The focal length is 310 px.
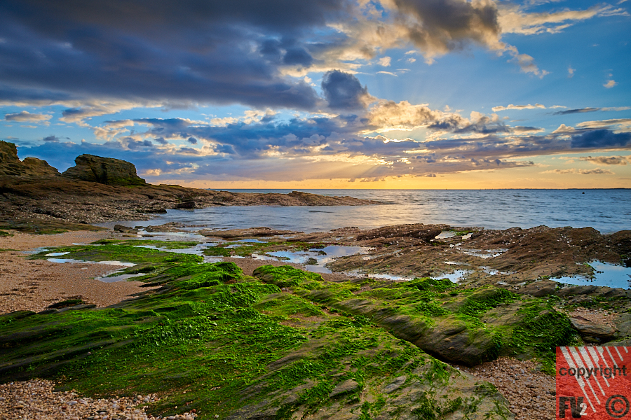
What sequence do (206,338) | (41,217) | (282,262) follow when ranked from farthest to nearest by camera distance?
(41,217), (282,262), (206,338)

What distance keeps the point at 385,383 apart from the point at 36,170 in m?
95.9

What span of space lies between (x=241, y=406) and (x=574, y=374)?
7.07m

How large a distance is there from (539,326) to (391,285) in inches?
202

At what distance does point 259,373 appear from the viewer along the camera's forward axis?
20.8 ft

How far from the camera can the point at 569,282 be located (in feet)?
44.9

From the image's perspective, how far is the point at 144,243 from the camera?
80.5 ft

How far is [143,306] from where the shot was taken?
9.97 m

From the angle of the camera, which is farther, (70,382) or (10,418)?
(70,382)

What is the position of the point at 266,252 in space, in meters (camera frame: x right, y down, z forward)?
(-3.57, 3.11, 22.97)

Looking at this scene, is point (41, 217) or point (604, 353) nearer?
point (604, 353)

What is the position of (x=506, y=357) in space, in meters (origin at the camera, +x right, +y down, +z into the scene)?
(4.55, 3.52, 7.47)

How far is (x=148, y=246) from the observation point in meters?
23.6

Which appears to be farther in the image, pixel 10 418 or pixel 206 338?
pixel 206 338

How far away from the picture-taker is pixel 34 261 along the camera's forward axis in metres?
17.0

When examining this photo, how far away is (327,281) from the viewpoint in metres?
14.4

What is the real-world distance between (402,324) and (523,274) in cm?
978

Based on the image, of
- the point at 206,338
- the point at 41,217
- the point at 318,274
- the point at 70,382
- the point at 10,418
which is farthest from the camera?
the point at 41,217

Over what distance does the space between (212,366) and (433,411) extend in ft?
14.4

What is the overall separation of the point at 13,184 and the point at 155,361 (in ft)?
219

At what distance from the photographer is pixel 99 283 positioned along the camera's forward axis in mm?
13727

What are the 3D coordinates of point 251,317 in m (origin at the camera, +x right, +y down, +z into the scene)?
(-1.87, 3.14, 9.16)

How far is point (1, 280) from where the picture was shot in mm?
13023
